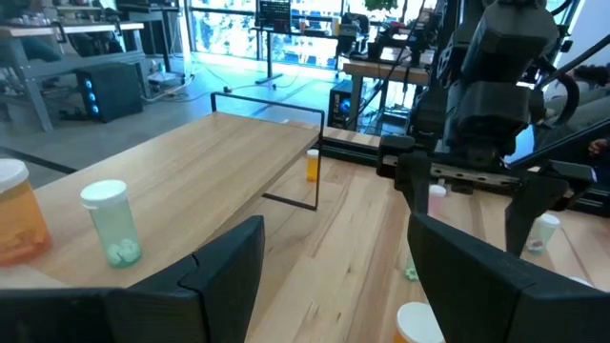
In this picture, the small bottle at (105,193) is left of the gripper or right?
left

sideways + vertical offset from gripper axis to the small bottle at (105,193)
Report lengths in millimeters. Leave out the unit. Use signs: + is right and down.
(-150, 29)

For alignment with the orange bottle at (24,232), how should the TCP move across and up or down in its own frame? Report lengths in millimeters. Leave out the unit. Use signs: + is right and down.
(-217, 61)

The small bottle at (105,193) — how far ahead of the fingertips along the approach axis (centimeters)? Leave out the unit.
9.6

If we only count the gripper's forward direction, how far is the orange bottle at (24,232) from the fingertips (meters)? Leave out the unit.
0.097

